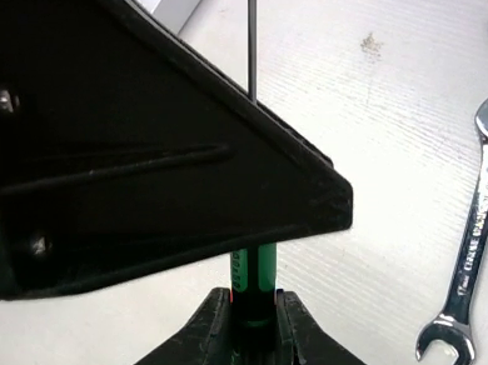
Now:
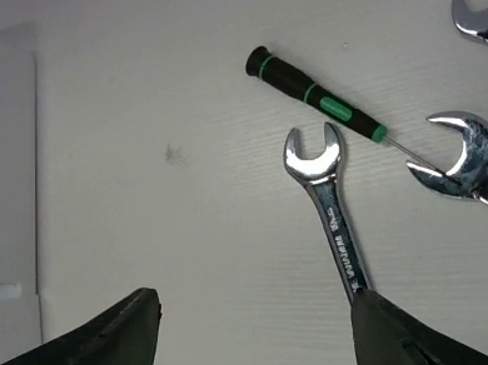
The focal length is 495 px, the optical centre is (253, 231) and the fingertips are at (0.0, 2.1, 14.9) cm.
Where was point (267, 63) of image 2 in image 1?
out of view
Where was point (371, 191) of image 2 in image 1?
out of view
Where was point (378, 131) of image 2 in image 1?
out of view
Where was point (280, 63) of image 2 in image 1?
out of view
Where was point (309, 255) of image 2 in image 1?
[446, 198]
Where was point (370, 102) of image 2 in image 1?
out of view
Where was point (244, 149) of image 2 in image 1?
[443, 81]
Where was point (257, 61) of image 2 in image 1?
out of view
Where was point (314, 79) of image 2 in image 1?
out of view
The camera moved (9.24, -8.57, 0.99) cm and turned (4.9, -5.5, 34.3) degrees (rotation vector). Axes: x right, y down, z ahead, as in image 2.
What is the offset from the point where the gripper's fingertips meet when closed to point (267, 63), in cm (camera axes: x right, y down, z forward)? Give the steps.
Match in image 1: out of view, so can't triangulate
Depth by eye ≈ 29.7 cm
Right of the camera = (x - centre x) · depth / focal length = (267 - 253) · 29.7 / 495 = 0.8 cm
Down from the camera = (y - centre y) · depth / focal length = (63 - 231) · 29.7 / 495 = -10.1 cm
Offset = (right, down, depth) - fingertips = (0.8, -10.1, 29.7) - (0.0, 2.1, 14.9) = (0.8, -12.2, 14.8) cm
If I closed now, would that point be between the fingertips? no
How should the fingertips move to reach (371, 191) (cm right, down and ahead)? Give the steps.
Match in image 1: out of view, so can't triangulate
Depth by eye ≈ 27.8 cm
Right of the camera = (x - centre x) · depth / focal length = (371 - 253) · 27.8 / 495 = 6.6 cm
Down from the camera = (y - centre y) · depth / focal length = (191 - 231) · 27.8 / 495 = -2.2 cm
Offset = (right, down, depth) - fingertips = (6.6, -2.2, 27.8) - (0.0, 2.1, 14.9) = (6.6, -4.3, 12.9) cm
If I closed now, would that point be between the fingertips? no
